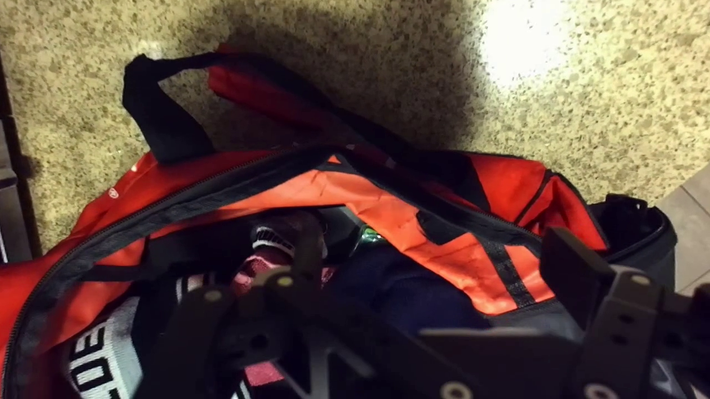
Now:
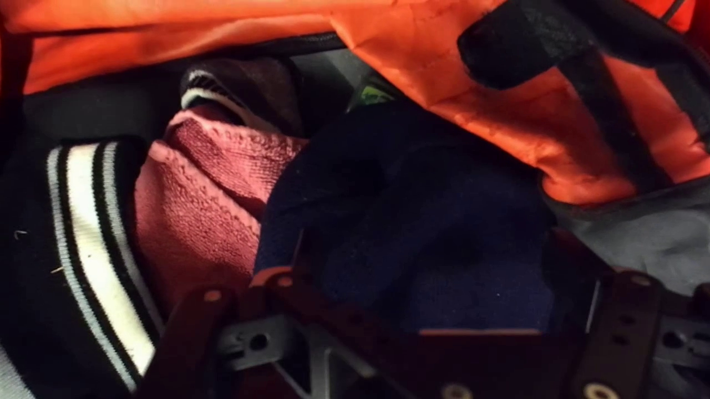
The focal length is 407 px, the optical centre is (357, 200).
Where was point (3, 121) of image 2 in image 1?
[143, 260]
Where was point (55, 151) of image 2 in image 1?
[179, 279]
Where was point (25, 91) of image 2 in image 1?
[151, 236]
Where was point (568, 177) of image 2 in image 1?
[479, 299]
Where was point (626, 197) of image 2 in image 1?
[512, 309]
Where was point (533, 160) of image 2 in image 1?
[462, 288]
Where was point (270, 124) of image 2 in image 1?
hidden
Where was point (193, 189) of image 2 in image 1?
hidden
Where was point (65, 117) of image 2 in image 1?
[175, 251]
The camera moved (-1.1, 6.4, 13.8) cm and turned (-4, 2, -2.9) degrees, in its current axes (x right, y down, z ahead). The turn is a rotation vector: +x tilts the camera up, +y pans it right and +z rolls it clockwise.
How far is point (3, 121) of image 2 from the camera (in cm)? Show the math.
Same point in image 1: (143, 260)
Lens distortion: small
Corrected for the turn = (143, 260) rotated by (4, -2, 2.9) degrees = (124, 221)
Disparity in x = 124 - 3 = 121 px
Pixels from centre = 124 - 357 = -233 px
Depth = (focal length · move right - pixels from centre · move ahead) / disparity = (407 · (-1.1) - (-233) · 13.8) / 121 = (-447.7 - (-3215.4)) / 121 = 2767.7 / 121 = 22.9 cm
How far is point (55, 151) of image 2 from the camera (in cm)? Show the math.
Same point in image 1: (179, 279)
Lens distortion: small
Corrected for the turn = (179, 279) rotated by (4, -2, 2.9) degrees = (161, 241)
Disparity in x = 161 - 55 = 106 px
Pixels from centre = 161 - 357 = -196 px
Depth = (focal length · move right - pixels from centre · move ahead) / disparity = (407 · (-1.1) - (-196) · 13.8) / 106 = (-447.7 - (-2704.8)) / 106 = 2257.1 / 106 = 21.3 cm
